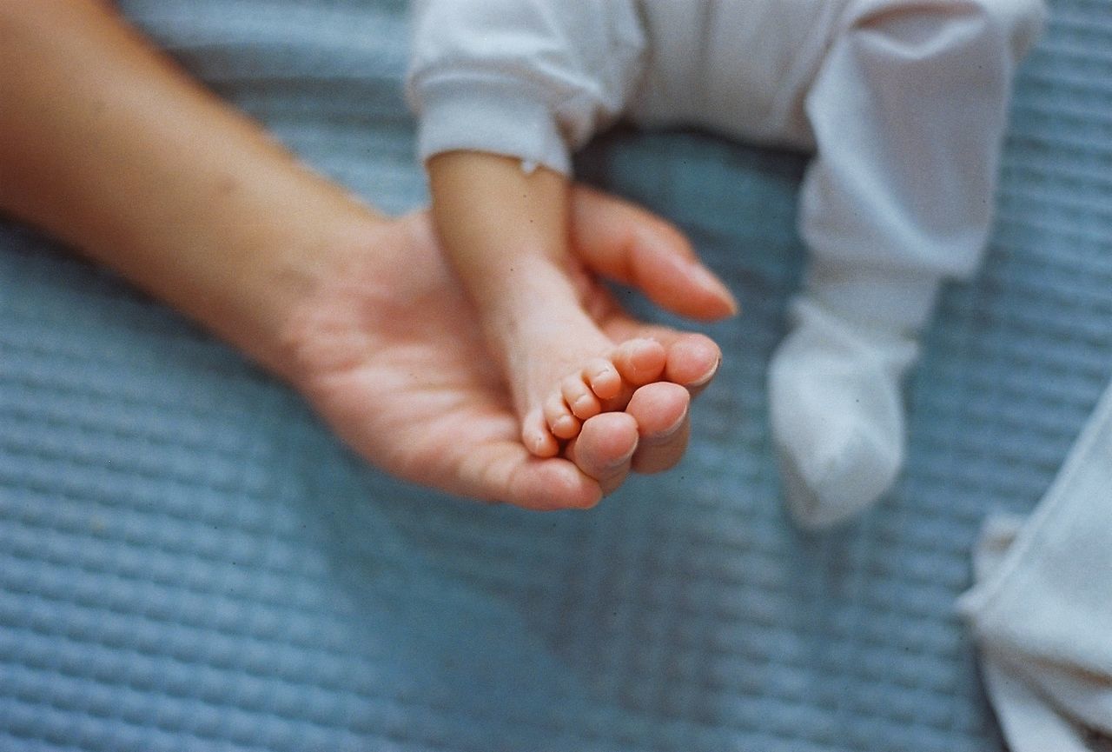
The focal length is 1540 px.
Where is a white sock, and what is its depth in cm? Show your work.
Pixel: (837, 414)
Edge pixels: (833, 523), (840, 318)
Size in pixels = √((840 - 833)² + (523 - 318)²) = 205 px
True size ≈ 7.2 cm
Distance from the camera = focal length · true size / size in pixels = 1540 · 7.2 / 205 = 54.1 cm
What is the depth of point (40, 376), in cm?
57.5
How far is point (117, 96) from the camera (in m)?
0.563
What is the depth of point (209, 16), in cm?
60.0
